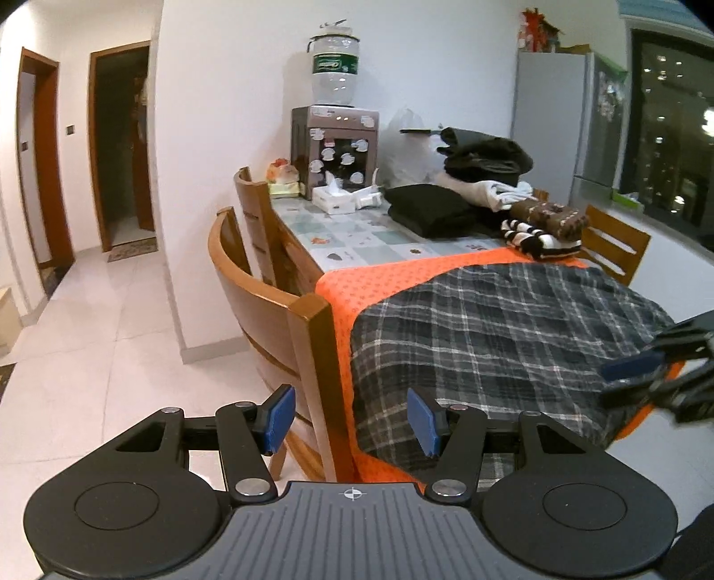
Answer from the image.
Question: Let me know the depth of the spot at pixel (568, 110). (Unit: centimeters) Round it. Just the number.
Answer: 127

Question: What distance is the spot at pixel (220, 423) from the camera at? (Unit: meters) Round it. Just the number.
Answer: 0.09

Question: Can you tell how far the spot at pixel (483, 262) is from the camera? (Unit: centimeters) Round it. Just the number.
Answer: 75

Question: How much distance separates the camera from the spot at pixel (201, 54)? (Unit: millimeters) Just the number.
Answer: 866

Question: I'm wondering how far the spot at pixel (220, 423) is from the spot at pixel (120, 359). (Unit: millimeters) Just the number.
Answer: 1817

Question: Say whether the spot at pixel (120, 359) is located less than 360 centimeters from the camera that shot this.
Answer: yes

